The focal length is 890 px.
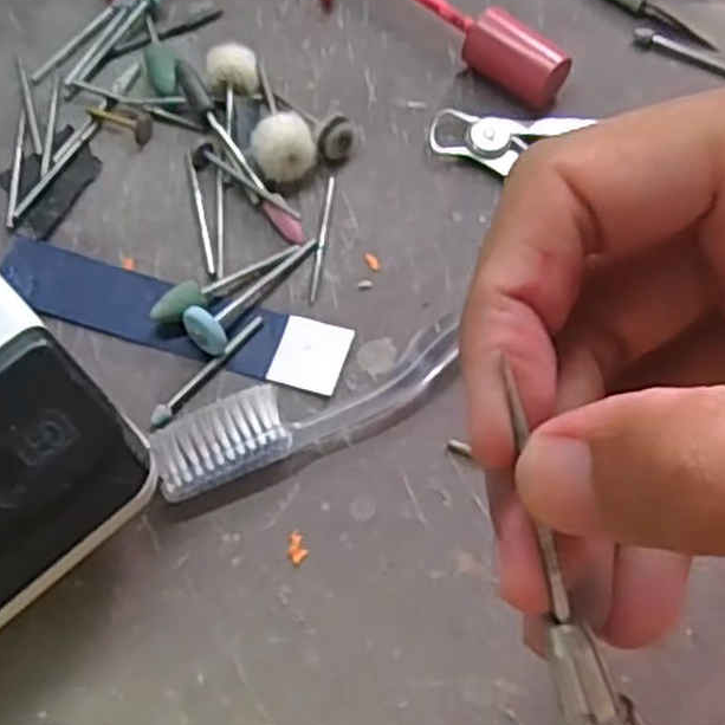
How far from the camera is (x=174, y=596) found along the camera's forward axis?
22.2cm

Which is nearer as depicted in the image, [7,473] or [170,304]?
[7,473]

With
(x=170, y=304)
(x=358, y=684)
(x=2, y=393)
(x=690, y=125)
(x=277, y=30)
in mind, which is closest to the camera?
(x=690, y=125)

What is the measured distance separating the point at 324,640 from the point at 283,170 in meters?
0.13

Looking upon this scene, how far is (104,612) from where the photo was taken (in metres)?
0.22

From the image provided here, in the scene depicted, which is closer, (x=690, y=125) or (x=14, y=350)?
(x=690, y=125)

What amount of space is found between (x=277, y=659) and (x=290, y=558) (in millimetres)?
25

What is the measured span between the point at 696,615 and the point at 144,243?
0.18 meters

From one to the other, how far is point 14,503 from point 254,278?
0.10m

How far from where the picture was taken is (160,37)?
11.57 inches

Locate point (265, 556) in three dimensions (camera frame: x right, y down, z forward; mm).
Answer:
(-25, 50, 226)

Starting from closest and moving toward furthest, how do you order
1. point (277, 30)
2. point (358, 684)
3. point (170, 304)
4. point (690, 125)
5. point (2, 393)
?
point (690, 125) → point (2, 393) → point (358, 684) → point (170, 304) → point (277, 30)

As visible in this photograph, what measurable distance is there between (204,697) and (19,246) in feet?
0.46

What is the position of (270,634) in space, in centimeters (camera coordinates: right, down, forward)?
(-2.3, 6.8, 21.7)

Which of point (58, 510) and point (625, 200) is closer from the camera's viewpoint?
point (625, 200)

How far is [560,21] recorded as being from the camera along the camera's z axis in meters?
0.30

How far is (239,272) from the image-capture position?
25.8cm

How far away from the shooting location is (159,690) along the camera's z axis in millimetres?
211

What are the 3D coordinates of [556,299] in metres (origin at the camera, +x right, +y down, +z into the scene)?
(0.028, -0.009, 0.133)

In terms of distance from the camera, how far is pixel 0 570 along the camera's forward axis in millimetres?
184

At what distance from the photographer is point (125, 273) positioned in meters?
0.26

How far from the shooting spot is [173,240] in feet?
0.87
